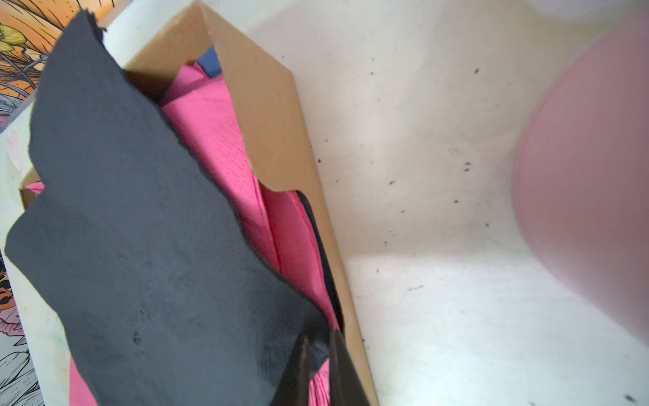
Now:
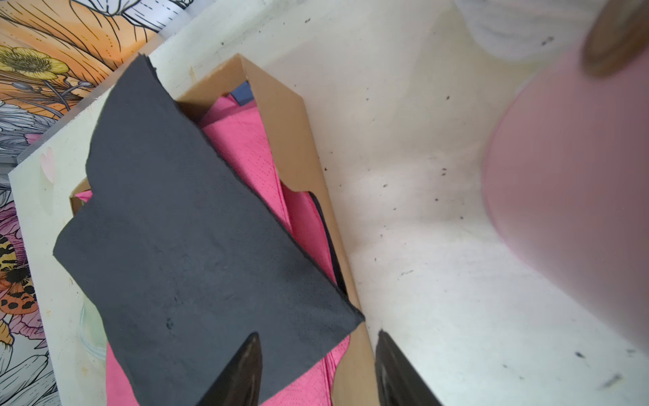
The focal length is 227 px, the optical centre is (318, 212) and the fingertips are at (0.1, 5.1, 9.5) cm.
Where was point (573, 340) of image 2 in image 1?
[622, 380]
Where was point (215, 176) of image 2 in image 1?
[177, 168]
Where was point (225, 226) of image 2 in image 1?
[193, 232]
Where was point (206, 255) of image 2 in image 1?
[170, 265]
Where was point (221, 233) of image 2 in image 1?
[188, 240]
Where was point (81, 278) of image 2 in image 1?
[37, 283]
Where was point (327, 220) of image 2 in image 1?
[319, 224]
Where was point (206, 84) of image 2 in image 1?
[161, 46]
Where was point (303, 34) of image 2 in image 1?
out of view
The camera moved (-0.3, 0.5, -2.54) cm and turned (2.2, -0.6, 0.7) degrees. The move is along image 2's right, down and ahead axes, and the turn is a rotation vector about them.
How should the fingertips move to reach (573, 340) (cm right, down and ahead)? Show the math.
Same point in image 1: (622, 380)
Lens distortion: small
Corrected for the turn = (622, 380) rotated by (-2.2, 0.6, -0.7) degrees = (640, 393)
Parallax in x = 640 - 573 = 67 px
Pixels from centre = 640 - 318 = 322 px
Depth = (focal length * move right - pixels from centre * move ahead) / parallax = (227 * (-0.3) - 322 * (-2.54)) / 67 = (-68.1 - (-817.88)) / 67 = 749.78 / 67 = 11.2 cm
Right of the camera ≈ 12.7 cm
Down from the camera ≈ 5.9 cm
Offset = (right, down, depth) - fingertips = (12.7, 5.9, 11.2) - (0.1, 5.1, 9.5) = (12.6, 0.8, 1.7) cm
Would closing now pinch that exact spot? no
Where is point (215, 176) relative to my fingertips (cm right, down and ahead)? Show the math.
Same point in image 1: (177, 168)
Lens distortion: small
Corrected for the turn = (177, 168) rotated by (-2.2, 0.6, -0.7) degrees = (181, 179)
Parallax in x = 181 - 215 = -34 px
Pixels from centre = 181 - 318 = -137 px
Depth = (focal length * move right - pixels from centre * move ahead) / parallax = (227 * (-0.3) - (-137) * (-2.54)) / (-34) = (-68.1 - 347.98) / (-34) = -416.08 / (-34) = 12.2 cm
Right of the camera = (x - centre x) * depth / focal length = (215 - 318) * 12.2 / 227 = -5.5 cm
Down from the camera = (y - centre y) * depth / focal length = (176 - 212) * 12.2 / 227 = -1.9 cm
Offset = (right, down, depth) - fingertips = (-5.5, -1.9, 12.2) - (0.1, 5.1, 9.5) = (-5.6, -7.0, 2.7) cm
Would closing now pinch that exact spot? no
